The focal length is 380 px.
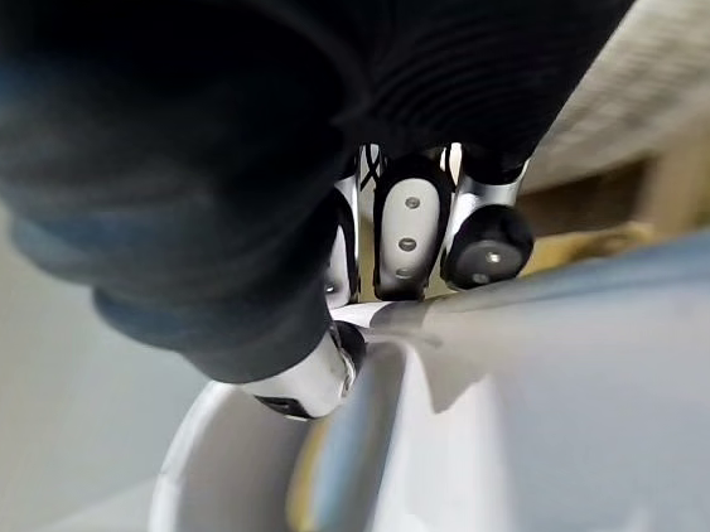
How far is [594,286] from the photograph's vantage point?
8.5cm

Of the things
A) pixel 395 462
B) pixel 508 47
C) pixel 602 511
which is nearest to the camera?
pixel 508 47

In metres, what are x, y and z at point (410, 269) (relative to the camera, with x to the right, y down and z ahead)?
(0.018, 0.001, 0.123)

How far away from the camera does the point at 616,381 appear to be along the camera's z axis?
0.082m

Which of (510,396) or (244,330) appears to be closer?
(244,330)

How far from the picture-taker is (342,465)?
13.0cm

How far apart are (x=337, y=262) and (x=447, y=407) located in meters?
0.057

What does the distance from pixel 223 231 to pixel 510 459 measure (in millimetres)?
99

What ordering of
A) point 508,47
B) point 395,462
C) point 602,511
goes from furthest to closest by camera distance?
point 395,462, point 602,511, point 508,47

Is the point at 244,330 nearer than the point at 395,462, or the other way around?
the point at 244,330

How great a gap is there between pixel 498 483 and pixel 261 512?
0.280ft

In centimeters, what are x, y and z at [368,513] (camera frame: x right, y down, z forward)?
(0.4, 7.8, 11.5)

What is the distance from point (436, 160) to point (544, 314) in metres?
0.048

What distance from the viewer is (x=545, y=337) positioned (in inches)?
3.73

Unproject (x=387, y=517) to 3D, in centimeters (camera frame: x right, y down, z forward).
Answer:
(1.0, 7.6, 10.9)

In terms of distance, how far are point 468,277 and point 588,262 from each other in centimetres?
3.5

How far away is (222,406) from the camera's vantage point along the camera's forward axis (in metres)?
0.137

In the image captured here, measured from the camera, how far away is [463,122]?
69mm

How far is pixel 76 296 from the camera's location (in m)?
0.251

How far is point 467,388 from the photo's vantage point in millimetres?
113

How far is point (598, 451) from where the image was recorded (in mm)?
85

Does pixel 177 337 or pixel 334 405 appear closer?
pixel 177 337

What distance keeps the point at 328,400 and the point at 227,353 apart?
40mm
